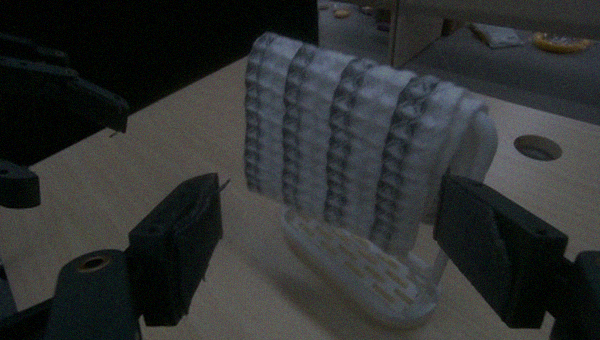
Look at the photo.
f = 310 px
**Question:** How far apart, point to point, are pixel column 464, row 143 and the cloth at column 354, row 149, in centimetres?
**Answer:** 5.6 cm.

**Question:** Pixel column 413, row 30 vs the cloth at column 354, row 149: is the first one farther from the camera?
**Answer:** Yes.

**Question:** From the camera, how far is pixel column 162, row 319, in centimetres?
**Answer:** 6.7 cm.

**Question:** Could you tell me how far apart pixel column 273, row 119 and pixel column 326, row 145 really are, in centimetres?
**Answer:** 4.1 cm.

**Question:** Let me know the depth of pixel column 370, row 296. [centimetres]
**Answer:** 24.5 cm.

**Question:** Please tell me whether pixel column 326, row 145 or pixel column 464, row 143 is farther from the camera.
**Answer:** Pixel column 326, row 145.

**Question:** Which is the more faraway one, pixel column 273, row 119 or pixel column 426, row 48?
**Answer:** Pixel column 426, row 48.

